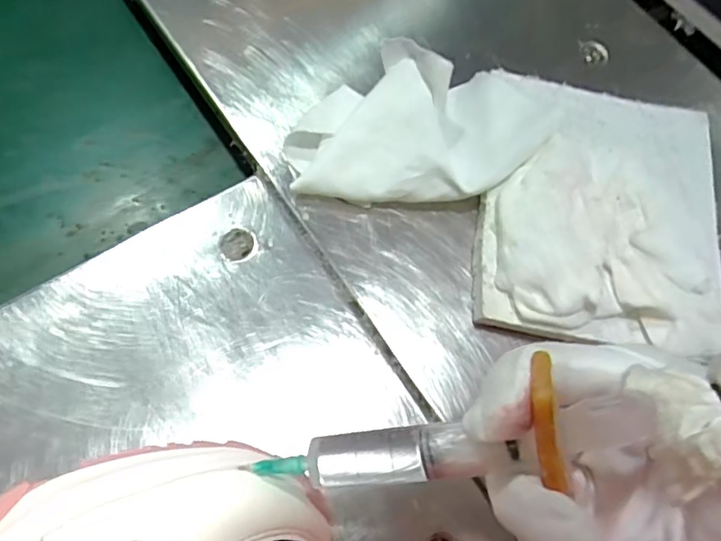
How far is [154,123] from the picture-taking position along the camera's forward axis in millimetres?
370

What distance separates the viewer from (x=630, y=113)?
1.126 feet

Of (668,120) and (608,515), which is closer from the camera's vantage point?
(608,515)

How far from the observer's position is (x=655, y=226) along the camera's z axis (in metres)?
0.305

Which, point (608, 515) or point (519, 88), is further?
point (519, 88)

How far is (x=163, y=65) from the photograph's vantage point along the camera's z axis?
1.257ft

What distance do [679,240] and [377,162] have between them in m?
0.164

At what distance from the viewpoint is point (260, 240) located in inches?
12.02

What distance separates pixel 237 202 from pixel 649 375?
0.225 metres

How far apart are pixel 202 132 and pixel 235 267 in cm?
11.9

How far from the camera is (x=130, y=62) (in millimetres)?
385

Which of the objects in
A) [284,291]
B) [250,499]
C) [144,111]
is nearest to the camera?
[250,499]

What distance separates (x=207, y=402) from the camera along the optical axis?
0.268 meters

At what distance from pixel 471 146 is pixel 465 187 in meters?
0.033

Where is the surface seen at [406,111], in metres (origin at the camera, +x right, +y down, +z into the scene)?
(0.025, -0.088, 0.313)

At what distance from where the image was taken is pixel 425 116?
0.314 m

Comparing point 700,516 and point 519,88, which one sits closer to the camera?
point 700,516

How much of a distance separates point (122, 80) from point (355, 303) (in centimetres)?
23.3

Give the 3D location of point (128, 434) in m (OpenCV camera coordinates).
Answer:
(-0.109, 0.077, 0.259)

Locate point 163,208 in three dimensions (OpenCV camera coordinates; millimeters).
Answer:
(-122, -38, 344)

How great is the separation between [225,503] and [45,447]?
12.7 centimetres

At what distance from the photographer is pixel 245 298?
289 mm

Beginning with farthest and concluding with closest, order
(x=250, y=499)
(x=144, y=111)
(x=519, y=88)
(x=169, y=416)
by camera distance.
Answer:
(x=144, y=111) → (x=519, y=88) → (x=169, y=416) → (x=250, y=499)
